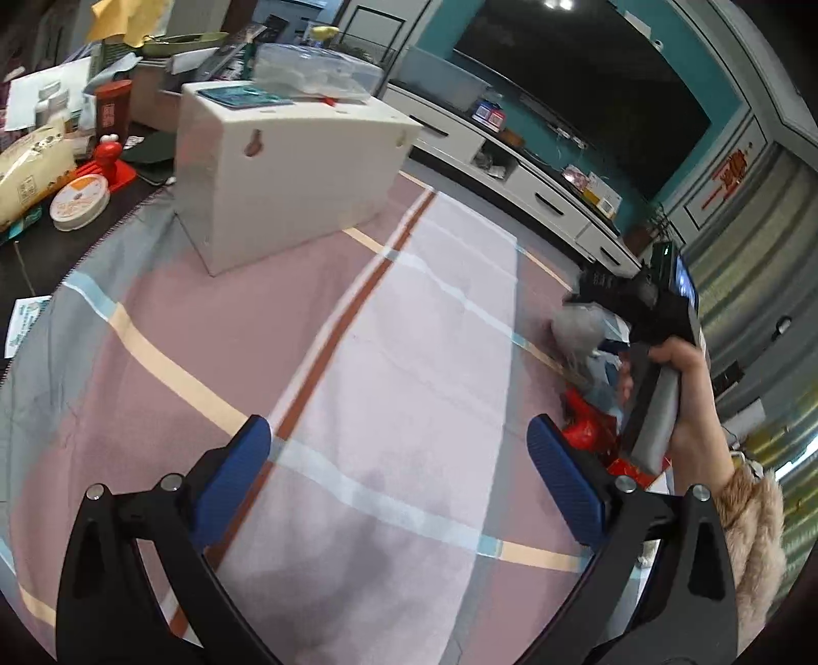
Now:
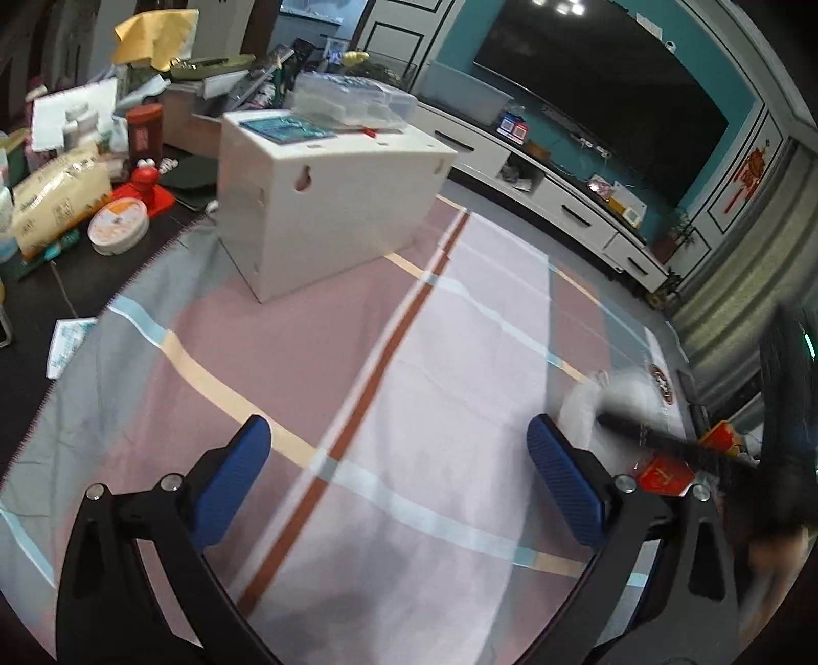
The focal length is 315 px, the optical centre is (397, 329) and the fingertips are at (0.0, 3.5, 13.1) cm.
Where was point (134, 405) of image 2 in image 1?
[81, 381]
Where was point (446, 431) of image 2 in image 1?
[401, 411]
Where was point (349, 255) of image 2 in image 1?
[305, 228]
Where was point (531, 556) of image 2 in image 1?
[495, 545]
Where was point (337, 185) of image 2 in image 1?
[291, 152]
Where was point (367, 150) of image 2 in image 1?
[323, 117]
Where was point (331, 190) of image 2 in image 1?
[284, 157]
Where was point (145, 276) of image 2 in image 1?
[100, 251]
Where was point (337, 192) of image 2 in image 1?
[291, 159]
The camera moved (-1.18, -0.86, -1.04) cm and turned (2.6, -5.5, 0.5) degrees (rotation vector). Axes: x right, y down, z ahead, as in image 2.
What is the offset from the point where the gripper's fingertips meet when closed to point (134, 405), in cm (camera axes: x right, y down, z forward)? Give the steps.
Match in image 1: (81, 381)
Lens distortion: too large to triangulate
Depth by eye: about 13.1 cm
Right of the camera: about -15.3 cm
Down from the camera: about 4.5 cm
Offset = (right, down, depth) - fingertips = (-15.3, 4.5, 13.1) - (0.0, 3.5, 13.1) = (-15.3, 1.0, 0.0) cm
Between the fingers? no
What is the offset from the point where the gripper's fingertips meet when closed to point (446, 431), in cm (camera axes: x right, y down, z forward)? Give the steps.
Match in image 1: (401, 411)
Lens distortion: too large to triangulate
Depth by eye: about 21.0 cm
Right of the camera: about 3.4 cm
Down from the camera: about 7.2 cm
Offset = (right, down, depth) - fingertips = (3.4, 7.2, 21.0) - (0.0, 3.5, 13.1) = (3.4, 3.7, 7.9) cm
Between the fingers? no
